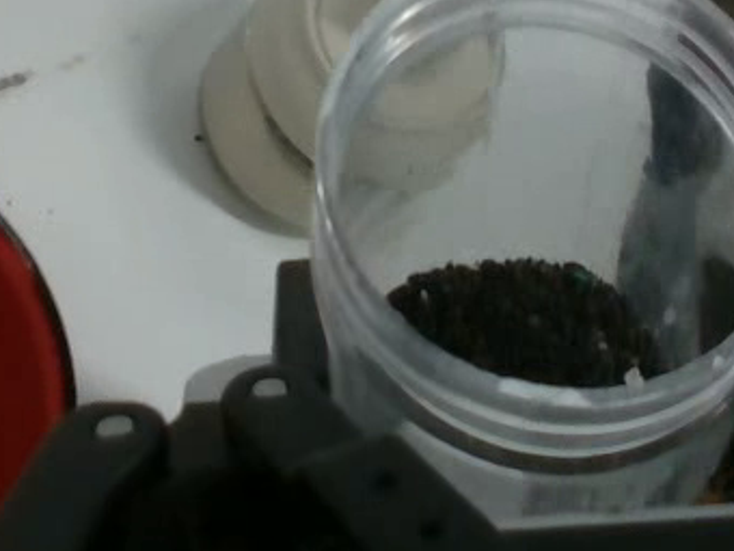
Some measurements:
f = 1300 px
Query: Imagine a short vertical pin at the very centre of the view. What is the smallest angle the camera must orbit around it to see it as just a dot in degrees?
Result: about 35°
